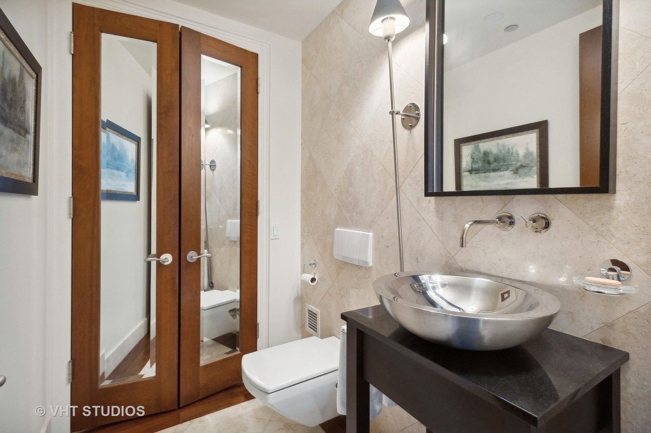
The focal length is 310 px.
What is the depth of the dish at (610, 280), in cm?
74.9
